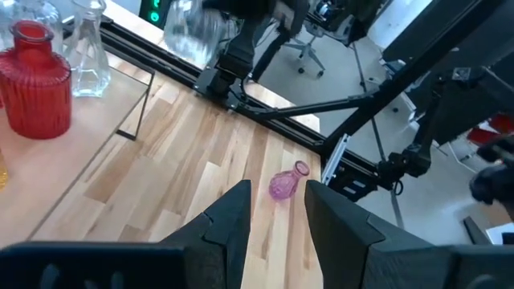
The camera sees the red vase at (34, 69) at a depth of 10 inches.
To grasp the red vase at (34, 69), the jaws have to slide left.
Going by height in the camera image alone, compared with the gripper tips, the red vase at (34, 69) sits higher.
